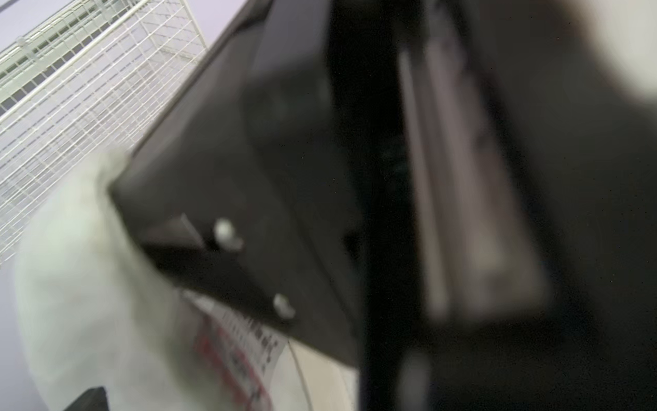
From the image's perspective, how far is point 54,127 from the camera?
368 mm

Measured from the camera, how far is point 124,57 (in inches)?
15.86

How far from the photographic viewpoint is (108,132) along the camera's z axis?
420 mm

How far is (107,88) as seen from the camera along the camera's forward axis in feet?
1.312

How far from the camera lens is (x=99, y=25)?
0.362 metres

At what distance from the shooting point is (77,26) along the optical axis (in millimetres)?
345

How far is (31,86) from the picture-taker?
1.084 feet

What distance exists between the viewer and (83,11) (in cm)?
34.7

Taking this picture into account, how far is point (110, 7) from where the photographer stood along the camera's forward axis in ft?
1.201
